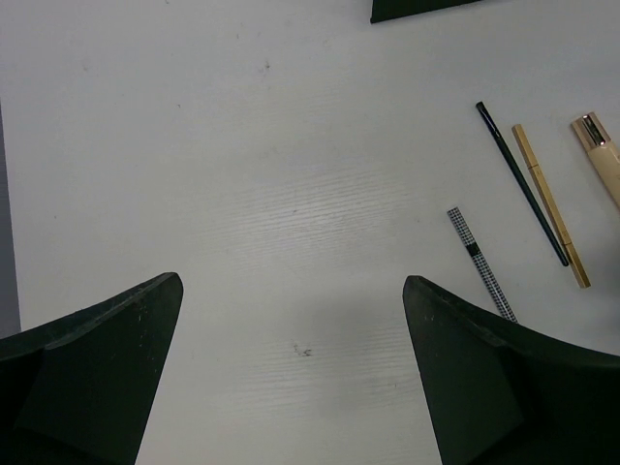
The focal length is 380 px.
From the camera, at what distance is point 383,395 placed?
1.101 ft

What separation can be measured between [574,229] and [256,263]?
0.28 metres

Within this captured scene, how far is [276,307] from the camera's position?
351 mm

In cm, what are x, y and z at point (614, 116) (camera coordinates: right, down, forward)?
(27.0, -10.7, 32.8)

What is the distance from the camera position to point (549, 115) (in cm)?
33.4

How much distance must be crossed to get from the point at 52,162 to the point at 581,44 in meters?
0.52

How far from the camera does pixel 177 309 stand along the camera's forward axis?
0.485ft

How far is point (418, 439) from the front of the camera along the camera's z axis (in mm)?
330

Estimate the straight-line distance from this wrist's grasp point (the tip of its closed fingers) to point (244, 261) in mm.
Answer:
214

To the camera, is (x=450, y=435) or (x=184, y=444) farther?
(x=184, y=444)

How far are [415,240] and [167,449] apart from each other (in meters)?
0.30

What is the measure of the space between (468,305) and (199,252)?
0.30 meters

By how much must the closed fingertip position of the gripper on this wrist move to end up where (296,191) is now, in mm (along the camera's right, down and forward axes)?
(-3, -61, 206)

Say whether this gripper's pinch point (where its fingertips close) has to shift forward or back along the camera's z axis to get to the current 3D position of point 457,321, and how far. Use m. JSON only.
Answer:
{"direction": "back", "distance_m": 0.052}

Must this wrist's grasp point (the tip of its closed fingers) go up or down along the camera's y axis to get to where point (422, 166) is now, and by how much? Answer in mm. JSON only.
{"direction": "up", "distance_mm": 83}

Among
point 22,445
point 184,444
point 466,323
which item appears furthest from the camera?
point 184,444

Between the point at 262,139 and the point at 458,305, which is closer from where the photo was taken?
the point at 458,305

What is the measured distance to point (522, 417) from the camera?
6.9cm

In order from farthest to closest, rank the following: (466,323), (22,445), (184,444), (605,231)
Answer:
1. (184,444)
2. (605,231)
3. (466,323)
4. (22,445)

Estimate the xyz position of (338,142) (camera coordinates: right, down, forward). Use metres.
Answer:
(0.030, -0.090, 0.354)

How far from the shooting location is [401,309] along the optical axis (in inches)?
13.32

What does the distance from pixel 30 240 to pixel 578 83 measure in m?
0.55

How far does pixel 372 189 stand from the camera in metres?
0.35

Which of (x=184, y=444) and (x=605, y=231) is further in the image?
(x=184, y=444)

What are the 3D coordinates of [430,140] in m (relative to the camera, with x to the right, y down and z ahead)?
(0.114, -0.089, 0.345)

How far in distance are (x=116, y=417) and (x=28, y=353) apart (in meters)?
0.04

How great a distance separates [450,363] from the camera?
0.336 feet
